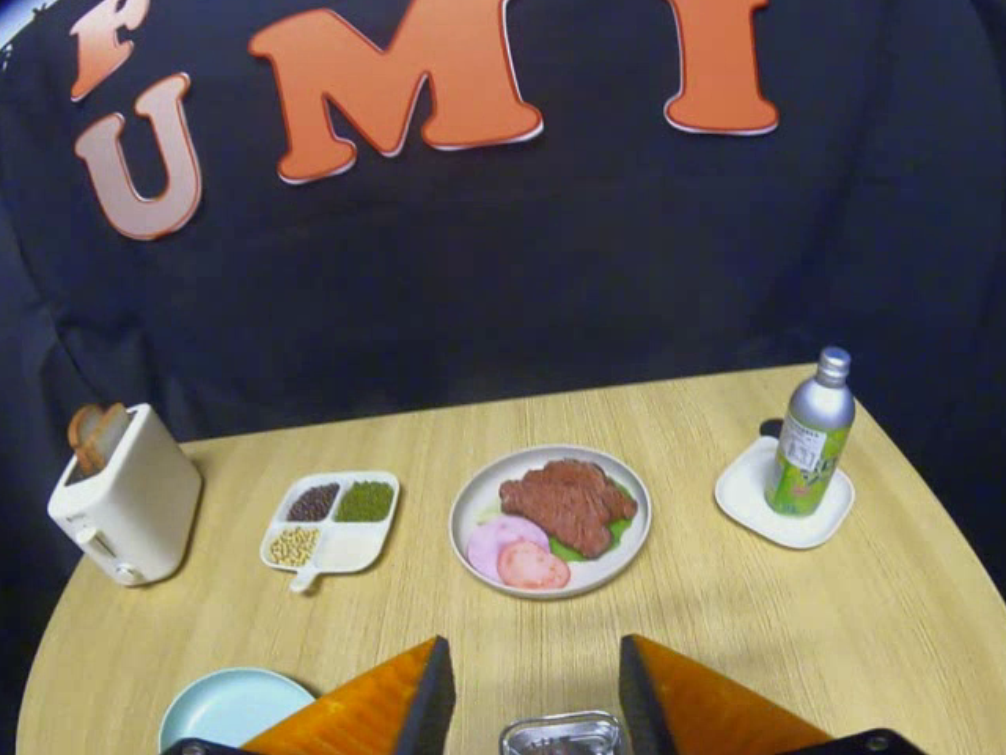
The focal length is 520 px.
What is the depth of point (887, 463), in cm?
53.7
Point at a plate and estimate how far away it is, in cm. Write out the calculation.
Position in the image: (478, 504)
Edges: (450, 522), (649, 522)
Size in pixels = 649 - 450 = 199 px
True size ≈ 21.0 cm
Depth = focal length × true size / size in pixels = 520 × 21.0 / 199 = 54.9 cm
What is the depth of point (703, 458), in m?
0.60
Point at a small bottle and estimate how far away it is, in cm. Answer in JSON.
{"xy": [819, 405], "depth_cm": 38.9}
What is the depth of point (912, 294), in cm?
61.4
